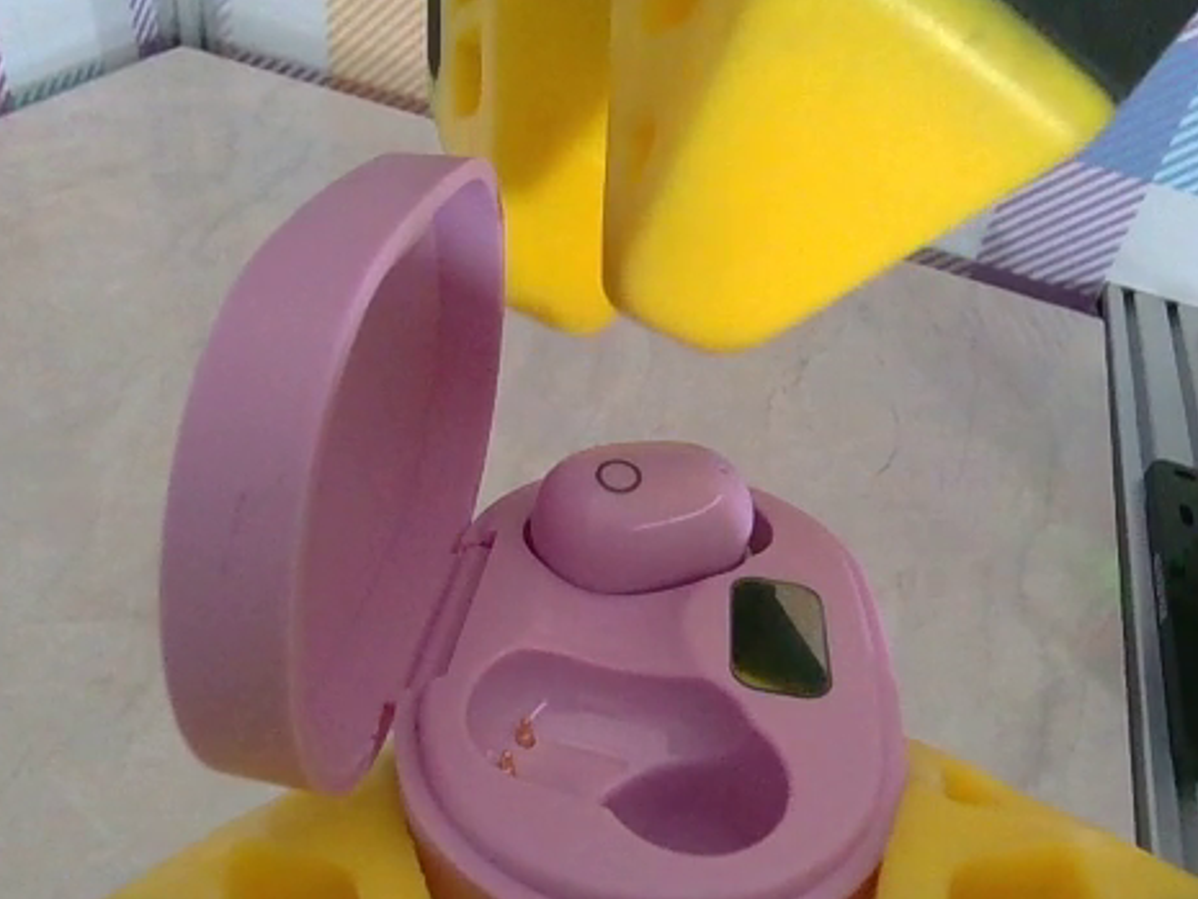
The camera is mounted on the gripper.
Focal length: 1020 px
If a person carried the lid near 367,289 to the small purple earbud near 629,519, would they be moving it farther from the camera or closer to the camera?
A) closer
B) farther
B)
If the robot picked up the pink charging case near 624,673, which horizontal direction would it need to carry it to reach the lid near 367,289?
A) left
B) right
A)
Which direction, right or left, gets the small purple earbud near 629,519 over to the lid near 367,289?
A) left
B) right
A)
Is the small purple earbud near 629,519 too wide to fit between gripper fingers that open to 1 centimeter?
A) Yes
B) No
A)
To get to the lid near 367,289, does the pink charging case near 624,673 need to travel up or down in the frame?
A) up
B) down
A)
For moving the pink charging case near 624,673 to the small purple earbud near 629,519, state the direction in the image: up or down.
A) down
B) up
B)
